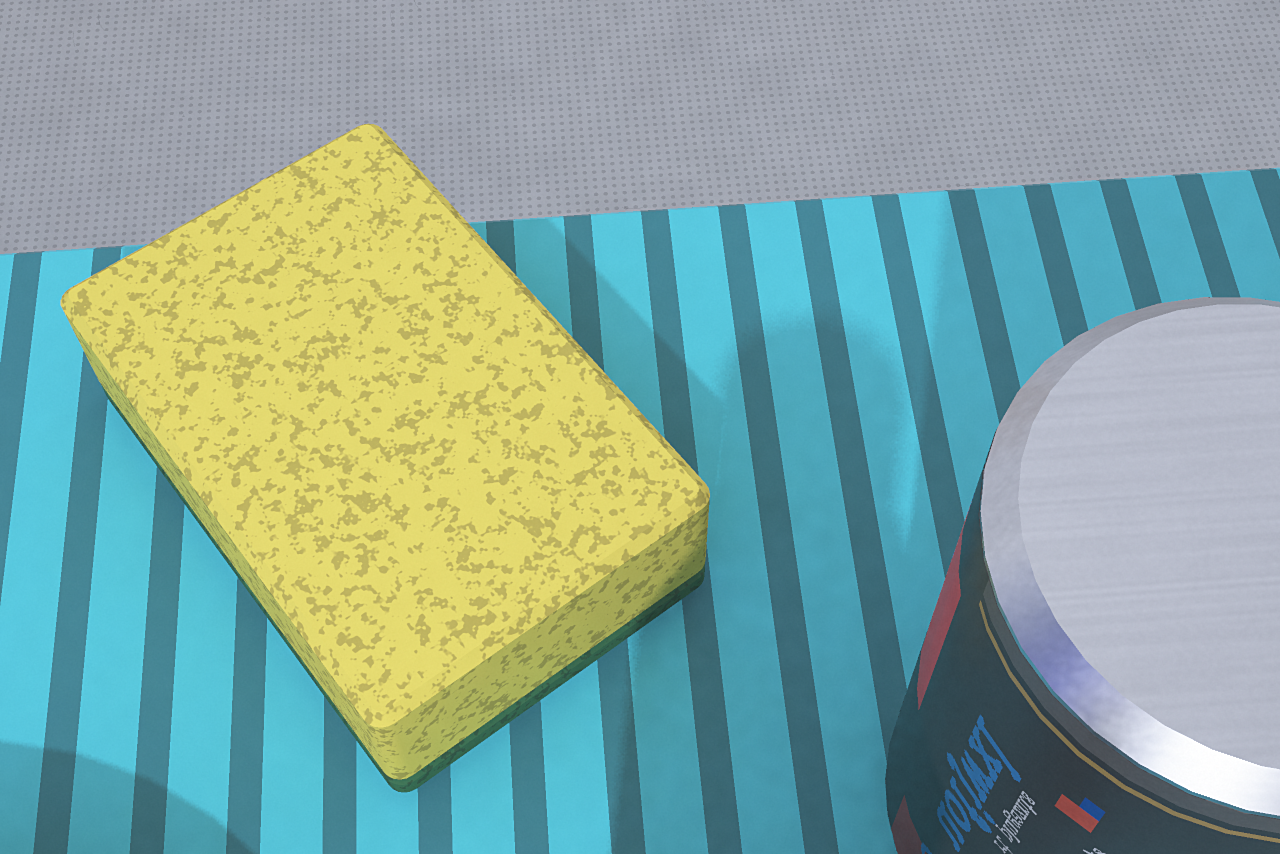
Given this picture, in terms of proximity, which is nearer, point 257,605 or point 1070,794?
point 1070,794

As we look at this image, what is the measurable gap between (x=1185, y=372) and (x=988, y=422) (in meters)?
0.125

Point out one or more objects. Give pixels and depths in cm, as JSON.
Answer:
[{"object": "sponge", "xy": [393, 448], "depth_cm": 30.6}]

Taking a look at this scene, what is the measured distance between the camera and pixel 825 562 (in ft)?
1.095

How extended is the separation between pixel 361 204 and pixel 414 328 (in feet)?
0.104

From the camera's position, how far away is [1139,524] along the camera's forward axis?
0.214m

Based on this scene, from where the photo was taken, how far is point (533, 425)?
1.013 ft

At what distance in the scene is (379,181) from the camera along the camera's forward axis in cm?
33.7

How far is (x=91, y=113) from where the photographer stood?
154.3 centimetres

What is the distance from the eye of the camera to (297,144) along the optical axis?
5.000 feet

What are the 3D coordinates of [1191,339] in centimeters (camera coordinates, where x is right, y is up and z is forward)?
(7.3, 1.2, 22.8)

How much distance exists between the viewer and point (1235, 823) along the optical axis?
20.3 cm

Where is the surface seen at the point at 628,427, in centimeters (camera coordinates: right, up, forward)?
(-0.2, 0.0, 30.8)

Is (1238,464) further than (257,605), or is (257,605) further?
(257,605)

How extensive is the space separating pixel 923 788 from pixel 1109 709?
0.073m

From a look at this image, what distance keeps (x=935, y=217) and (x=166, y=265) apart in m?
0.163

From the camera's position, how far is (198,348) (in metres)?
0.317

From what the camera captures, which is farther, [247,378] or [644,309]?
[644,309]
